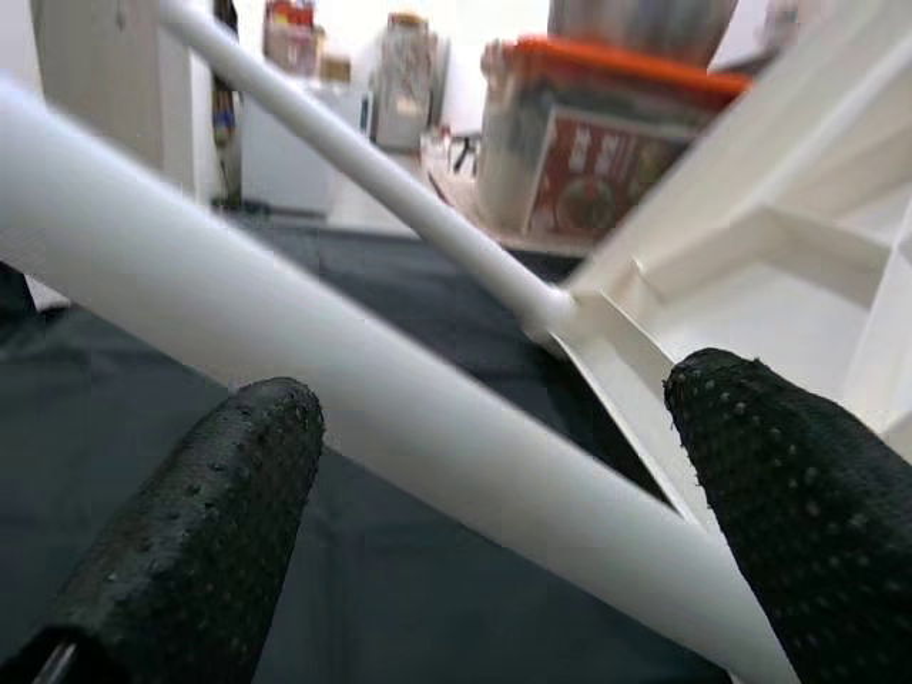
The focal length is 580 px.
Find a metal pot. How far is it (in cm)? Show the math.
Location: (673, 29)
Edges: (549, 33), (723, 33)
Apparent size = 723 − 549 = 174 px
Actual size ≈ 27.5 cm
Depth = focal length × actual size ÷ apparent size = 580 × 27.5 ÷ 174 = 91.7 cm
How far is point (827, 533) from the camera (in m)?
0.064
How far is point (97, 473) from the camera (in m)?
0.298
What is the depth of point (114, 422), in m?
0.338
